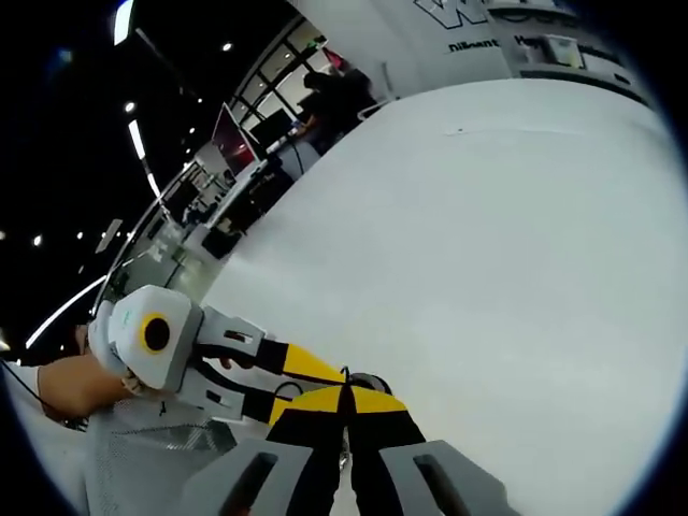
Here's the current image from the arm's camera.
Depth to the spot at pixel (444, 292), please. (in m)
In this image, the depth of the spot at pixel (444, 292) is roughly 0.172 m.

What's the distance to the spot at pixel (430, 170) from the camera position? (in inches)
The z-distance from the camera to the spot at pixel (430, 170) is 11.5 in.

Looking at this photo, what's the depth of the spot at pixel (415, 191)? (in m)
The distance from the camera to the spot at pixel (415, 191) is 0.278 m.

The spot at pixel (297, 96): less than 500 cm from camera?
Yep.

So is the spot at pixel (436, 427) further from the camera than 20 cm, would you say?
Nope.

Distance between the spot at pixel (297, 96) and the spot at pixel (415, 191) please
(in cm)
Taking depth into account, the spot at pixel (297, 96) and the spot at pixel (415, 191) are 384.8 cm apart.

